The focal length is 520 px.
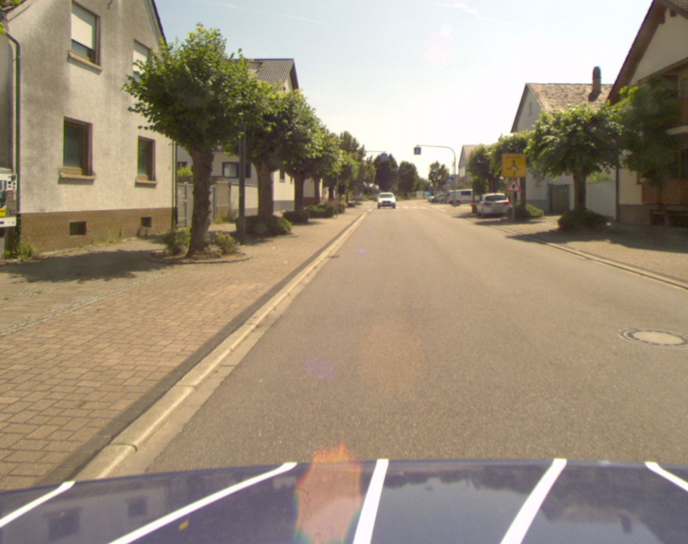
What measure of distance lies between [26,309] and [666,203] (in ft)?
64.5

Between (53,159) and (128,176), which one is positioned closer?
(53,159)

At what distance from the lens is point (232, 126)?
37.3ft

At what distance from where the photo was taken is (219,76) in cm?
1069

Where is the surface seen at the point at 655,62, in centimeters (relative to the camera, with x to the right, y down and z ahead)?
(1247, -829, 1898)

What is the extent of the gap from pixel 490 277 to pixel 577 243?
8690 millimetres

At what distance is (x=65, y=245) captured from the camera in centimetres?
1274

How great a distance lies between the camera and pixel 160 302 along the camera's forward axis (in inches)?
324

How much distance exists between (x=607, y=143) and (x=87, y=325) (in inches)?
690

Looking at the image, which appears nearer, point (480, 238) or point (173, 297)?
point (173, 297)

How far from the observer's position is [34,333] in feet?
21.1

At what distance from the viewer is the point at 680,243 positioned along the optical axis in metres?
16.3

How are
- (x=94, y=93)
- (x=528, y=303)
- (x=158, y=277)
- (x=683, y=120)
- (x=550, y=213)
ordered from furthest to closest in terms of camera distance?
(x=550, y=213), (x=683, y=120), (x=94, y=93), (x=158, y=277), (x=528, y=303)

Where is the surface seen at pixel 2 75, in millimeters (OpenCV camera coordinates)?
(-6586, -3871, 10322)

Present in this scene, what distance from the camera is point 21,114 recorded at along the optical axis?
10.9m

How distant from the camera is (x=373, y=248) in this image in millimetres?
15849

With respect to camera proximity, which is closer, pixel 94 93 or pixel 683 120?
pixel 94 93

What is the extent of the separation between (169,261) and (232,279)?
8.81ft

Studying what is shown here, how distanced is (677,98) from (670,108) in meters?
1.25

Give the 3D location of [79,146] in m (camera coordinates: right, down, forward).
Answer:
(-6.58, -3.22, 13.44)

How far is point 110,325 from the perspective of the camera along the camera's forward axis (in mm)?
6884

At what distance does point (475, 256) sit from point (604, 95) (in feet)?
92.5

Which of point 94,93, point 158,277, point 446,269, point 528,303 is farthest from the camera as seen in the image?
point 94,93
